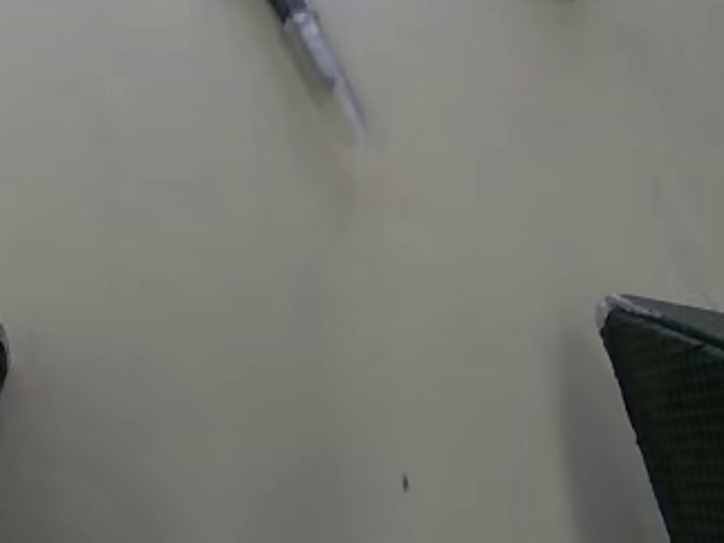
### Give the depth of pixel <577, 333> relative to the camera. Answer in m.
0.117m.

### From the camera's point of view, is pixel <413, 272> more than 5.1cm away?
Yes.

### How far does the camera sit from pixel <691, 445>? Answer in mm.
90mm.

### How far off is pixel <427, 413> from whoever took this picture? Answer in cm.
10.6cm.

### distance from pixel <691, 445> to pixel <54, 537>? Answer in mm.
65mm.

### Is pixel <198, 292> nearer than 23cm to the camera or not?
Yes.

